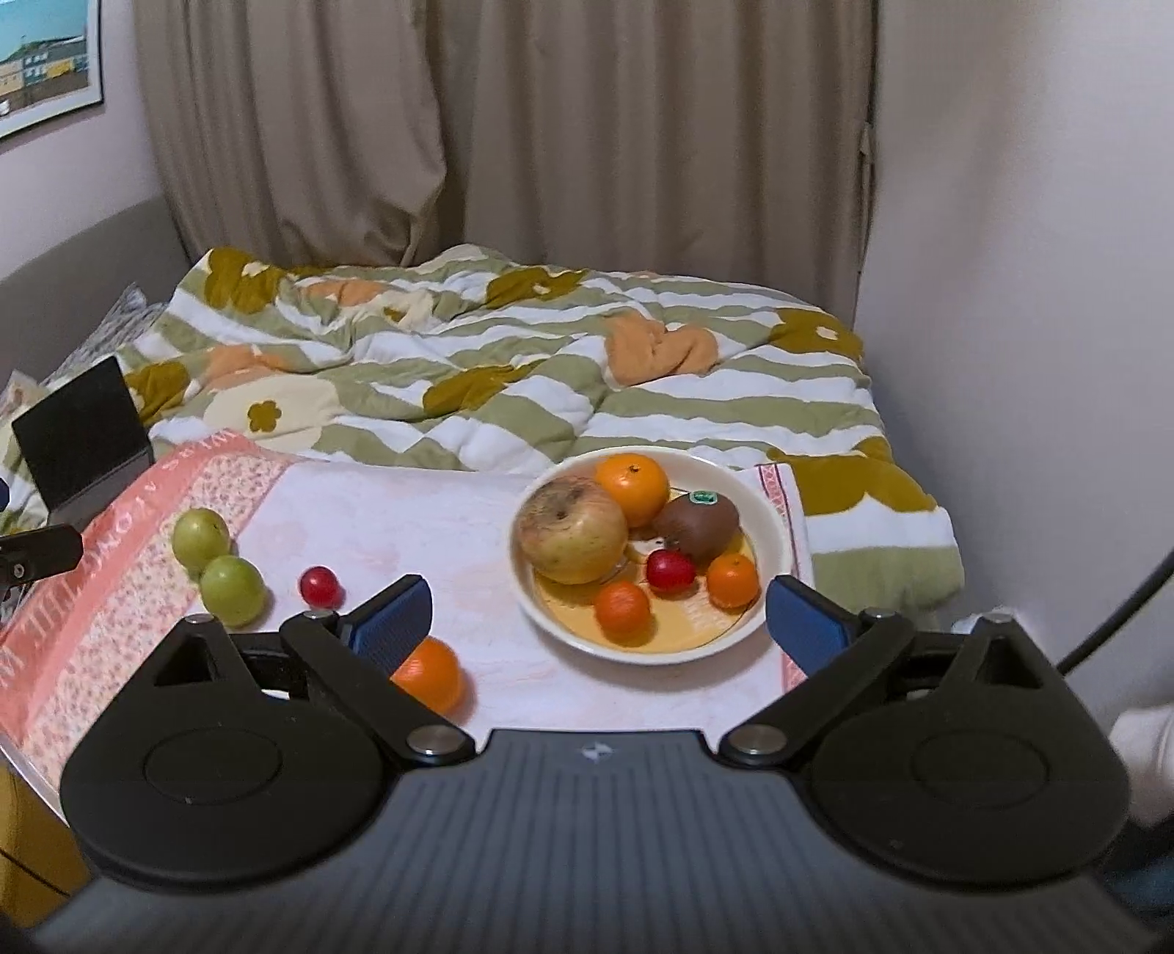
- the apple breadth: 7 centimeters
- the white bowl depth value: 39 centimeters
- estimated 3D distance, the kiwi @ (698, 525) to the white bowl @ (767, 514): 6 centimeters
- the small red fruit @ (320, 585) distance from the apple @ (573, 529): 19 centimeters
